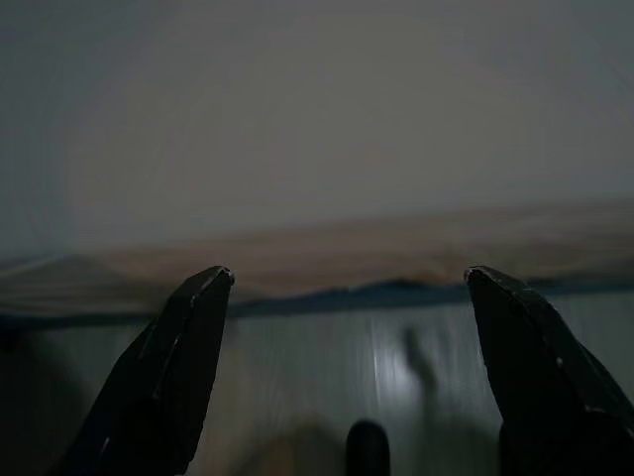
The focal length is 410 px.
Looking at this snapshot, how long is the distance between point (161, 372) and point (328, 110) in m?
0.277

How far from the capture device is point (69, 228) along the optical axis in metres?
0.289

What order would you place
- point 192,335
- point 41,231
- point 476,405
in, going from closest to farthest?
1. point 192,335
2. point 41,231
3. point 476,405

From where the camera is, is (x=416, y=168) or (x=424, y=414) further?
(x=424, y=414)

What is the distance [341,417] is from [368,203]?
474 millimetres

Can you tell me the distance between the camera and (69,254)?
0.286 metres

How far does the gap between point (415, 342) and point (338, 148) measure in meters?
0.466

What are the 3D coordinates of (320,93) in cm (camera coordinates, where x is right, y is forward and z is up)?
(0.1, 32.1, 11.1)

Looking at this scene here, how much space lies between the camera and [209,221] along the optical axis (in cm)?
29.1

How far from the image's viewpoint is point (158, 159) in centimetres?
30.5

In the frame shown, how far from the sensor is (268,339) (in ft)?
2.227

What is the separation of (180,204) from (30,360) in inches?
31.29

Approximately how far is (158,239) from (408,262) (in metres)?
0.196

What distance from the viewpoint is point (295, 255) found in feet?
1.064

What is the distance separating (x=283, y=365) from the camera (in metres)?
0.660

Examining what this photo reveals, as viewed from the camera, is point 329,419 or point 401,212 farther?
point 329,419

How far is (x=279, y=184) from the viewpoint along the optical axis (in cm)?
29.8

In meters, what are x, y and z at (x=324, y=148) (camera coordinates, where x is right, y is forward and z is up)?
(0.003, 0.306, 0.065)

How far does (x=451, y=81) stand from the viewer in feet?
1.061

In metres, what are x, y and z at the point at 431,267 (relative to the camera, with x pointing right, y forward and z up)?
(0.095, 0.347, -0.028)

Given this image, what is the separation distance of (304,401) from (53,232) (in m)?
0.477

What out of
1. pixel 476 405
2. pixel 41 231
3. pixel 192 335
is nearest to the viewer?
pixel 192 335
